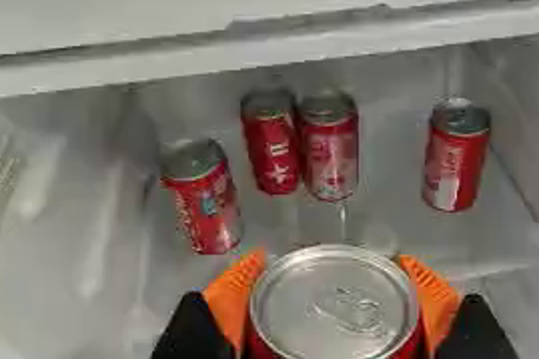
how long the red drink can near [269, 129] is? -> approx. 0.104 m
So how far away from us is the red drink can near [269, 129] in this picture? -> approx. 0.450 m
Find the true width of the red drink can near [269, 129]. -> approx. 0.050 m
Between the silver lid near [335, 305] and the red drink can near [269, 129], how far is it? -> approx. 0.314 m
